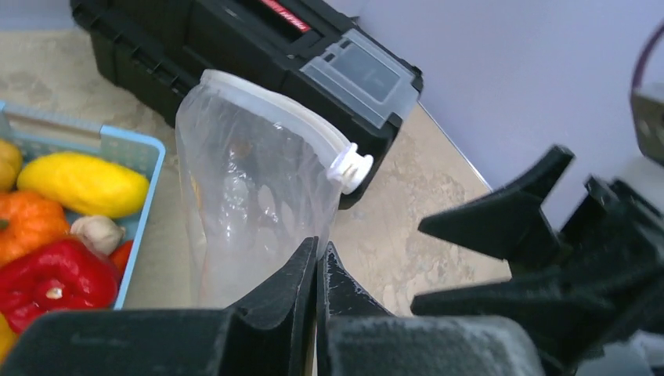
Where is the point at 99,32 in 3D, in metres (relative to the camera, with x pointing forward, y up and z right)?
(0.386, 0.181, -0.273)

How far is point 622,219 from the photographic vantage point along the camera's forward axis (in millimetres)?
164

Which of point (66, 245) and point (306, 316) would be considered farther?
point (66, 245)

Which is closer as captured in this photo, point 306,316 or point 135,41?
point 306,316

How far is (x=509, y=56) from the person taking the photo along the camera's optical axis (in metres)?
0.692

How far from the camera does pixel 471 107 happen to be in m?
0.786

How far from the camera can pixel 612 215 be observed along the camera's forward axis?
0.590 ft

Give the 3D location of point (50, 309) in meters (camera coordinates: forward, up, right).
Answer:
(0.255, -0.091, -0.218)

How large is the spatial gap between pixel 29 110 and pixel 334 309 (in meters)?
0.412

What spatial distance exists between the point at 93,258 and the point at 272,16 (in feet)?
1.002

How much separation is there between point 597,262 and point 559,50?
0.631m

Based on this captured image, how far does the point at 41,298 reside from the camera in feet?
0.828

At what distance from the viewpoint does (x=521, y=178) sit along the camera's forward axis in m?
0.255

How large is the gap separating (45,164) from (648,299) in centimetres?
47.8

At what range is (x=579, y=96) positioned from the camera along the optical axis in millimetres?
629

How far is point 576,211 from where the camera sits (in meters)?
0.229

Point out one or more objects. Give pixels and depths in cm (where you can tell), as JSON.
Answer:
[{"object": "red pepper", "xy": [52, 278], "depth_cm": 25.4}, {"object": "white zipper", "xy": [274, 98]}]

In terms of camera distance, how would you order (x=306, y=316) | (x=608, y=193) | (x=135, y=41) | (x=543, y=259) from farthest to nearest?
1. (x=135, y=41)
2. (x=543, y=259)
3. (x=608, y=193)
4. (x=306, y=316)
